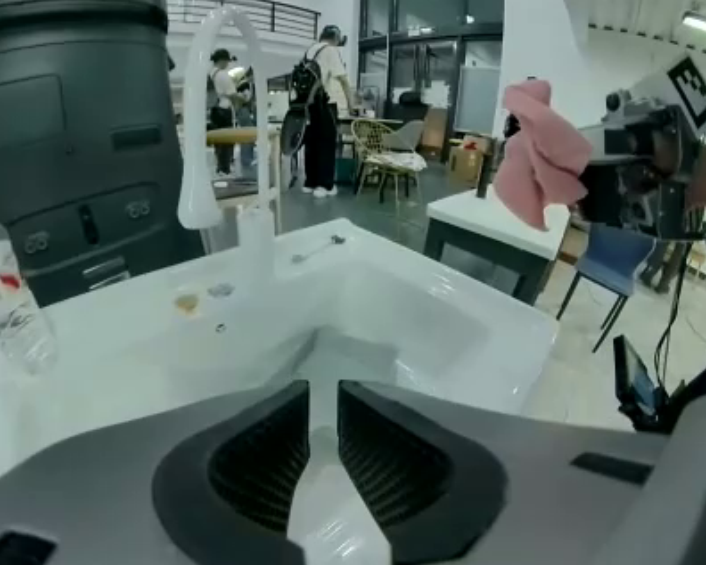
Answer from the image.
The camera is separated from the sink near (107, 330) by 10.8 inches.
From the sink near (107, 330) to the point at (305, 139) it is 97.5 inches.
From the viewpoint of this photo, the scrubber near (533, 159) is 7.1 inches away.
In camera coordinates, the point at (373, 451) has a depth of 3.5 inches.
